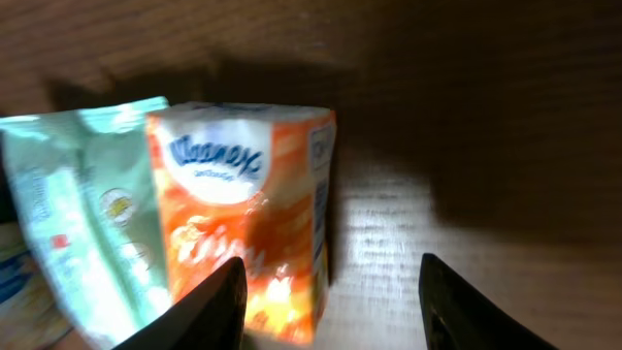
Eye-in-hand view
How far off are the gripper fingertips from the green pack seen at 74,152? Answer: I'd put it at 10.0 cm.
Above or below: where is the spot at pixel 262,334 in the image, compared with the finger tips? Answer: In the image, the spot at pixel 262,334 is below the finger tips.
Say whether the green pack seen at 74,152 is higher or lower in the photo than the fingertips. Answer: In the photo, the green pack seen at 74,152 appears higher than the fingertips.
